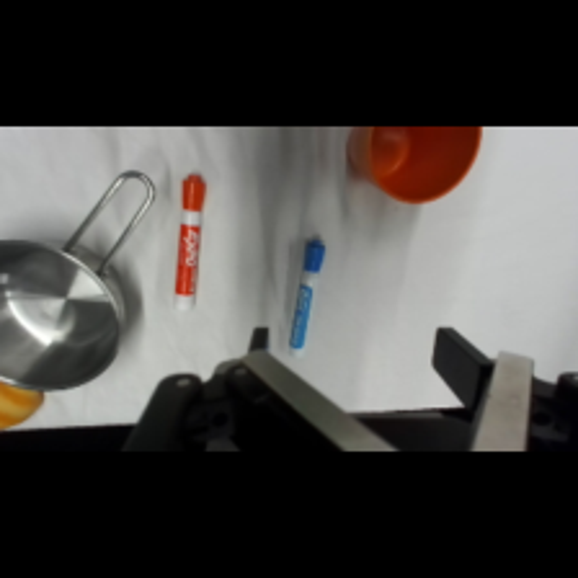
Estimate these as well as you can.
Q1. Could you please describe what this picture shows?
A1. A gripper is above a white surface holding a shiny metal pan with a loop handle, a red marker, a blue marker, an orange cup and part of a yellow-orange object.

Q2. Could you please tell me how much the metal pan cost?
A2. Sorry, I can't tell its price from the photo.

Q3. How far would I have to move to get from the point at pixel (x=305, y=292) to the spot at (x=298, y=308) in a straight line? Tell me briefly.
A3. It's about 0.018 m.

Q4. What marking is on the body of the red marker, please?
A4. White Expo lettering

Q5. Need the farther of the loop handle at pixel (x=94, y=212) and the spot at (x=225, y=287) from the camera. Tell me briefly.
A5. Looks like the spot at (x=225, y=287).

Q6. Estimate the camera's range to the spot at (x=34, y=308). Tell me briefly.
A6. About 0.278 m.

